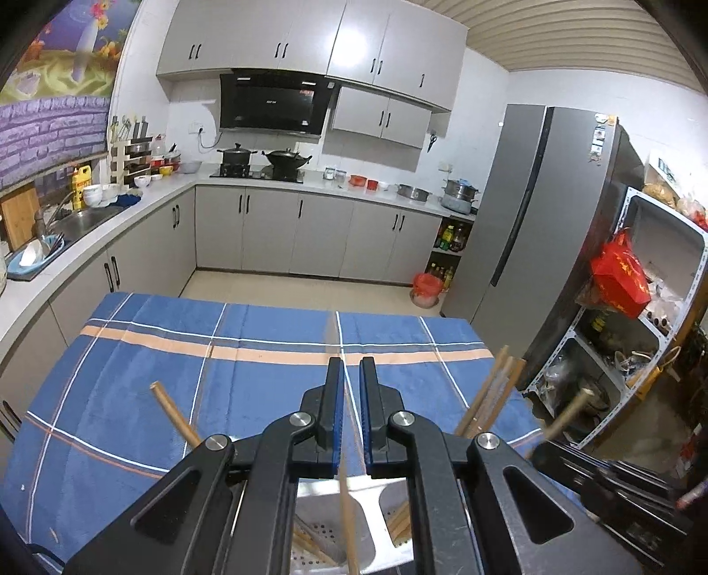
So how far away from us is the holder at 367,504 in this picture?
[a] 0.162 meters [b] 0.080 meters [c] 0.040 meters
[a]
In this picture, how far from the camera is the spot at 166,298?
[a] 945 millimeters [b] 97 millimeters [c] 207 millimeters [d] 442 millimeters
[d]
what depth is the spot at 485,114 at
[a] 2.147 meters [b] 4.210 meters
[a]
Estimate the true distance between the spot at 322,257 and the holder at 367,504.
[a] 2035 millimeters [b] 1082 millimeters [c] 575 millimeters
[a]
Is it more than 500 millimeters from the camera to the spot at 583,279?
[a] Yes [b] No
[a]
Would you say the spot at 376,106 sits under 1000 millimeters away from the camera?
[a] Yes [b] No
[b]
